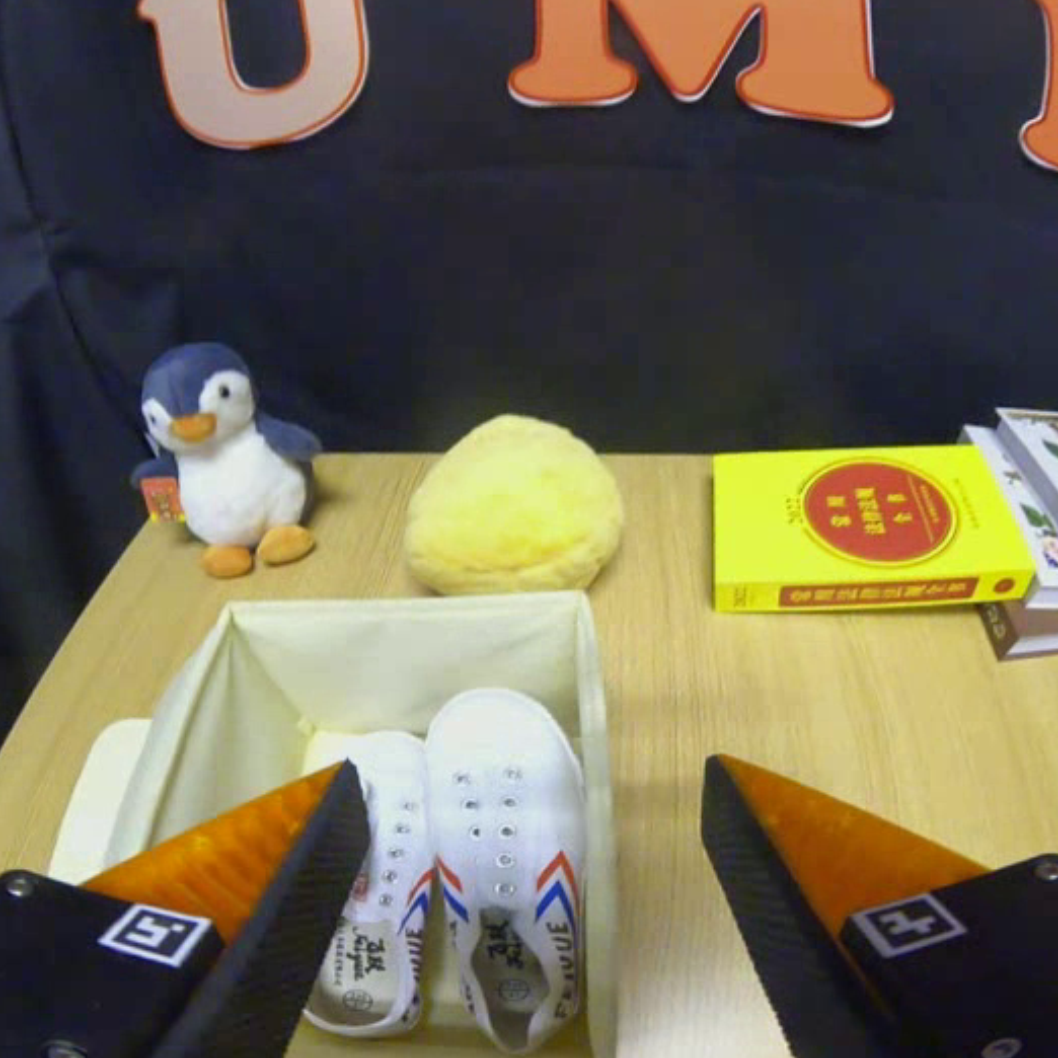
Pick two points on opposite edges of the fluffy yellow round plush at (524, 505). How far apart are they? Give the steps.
Physical size ≈ 16.1 cm
Endpoints: (406, 505), (623, 505)
Apparent size = 623 - 406 = 217 px
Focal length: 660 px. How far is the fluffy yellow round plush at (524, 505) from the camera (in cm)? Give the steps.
Depth = focal length * physical size / apparent size = 660 * 16.1 / 217 = 49.0 cm
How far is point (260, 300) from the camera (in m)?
0.716
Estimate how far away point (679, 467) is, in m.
0.671
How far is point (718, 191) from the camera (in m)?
0.553
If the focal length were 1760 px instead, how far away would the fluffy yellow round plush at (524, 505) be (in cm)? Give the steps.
Depth = focal length * physical size / apparent size = 1760 * 16.1 / 217 = 130.6 cm
